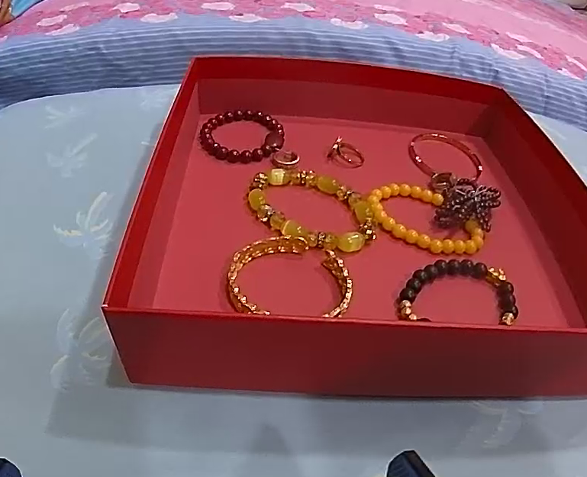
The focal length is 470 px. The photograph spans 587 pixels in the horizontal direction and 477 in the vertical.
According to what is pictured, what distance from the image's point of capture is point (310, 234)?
24.6 centimetres

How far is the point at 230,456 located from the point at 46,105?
35.8 cm

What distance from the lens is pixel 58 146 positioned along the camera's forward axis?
1.040 ft

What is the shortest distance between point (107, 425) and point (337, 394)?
0.093 meters

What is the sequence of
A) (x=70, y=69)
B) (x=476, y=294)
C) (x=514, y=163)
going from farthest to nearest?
(x=70, y=69), (x=514, y=163), (x=476, y=294)

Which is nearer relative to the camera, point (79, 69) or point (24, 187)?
point (24, 187)

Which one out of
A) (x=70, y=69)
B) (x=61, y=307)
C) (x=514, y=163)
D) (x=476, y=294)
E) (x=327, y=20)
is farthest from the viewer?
(x=327, y=20)

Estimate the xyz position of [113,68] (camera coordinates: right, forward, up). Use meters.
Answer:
(-0.171, 0.428, 0.178)

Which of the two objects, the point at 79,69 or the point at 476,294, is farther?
the point at 79,69

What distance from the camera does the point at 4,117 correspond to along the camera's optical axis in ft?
1.183

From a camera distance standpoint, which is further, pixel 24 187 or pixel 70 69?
pixel 70 69

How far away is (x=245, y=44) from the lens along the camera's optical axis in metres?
0.432

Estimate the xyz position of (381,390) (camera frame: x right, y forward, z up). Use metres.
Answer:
(0.036, 0.178, -0.058)

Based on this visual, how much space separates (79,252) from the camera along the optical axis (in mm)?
234

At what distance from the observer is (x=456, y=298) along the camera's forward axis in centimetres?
23.0

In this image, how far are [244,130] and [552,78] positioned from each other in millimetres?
376

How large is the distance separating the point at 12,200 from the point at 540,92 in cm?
51.6

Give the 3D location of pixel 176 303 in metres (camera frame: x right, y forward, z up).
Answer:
(-0.054, 0.210, -0.029)

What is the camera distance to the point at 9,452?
0.481 ft

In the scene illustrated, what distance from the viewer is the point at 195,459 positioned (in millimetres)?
158

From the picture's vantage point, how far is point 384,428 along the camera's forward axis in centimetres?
17.5

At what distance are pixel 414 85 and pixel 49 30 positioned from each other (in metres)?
0.384

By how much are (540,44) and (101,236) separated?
64.3 cm
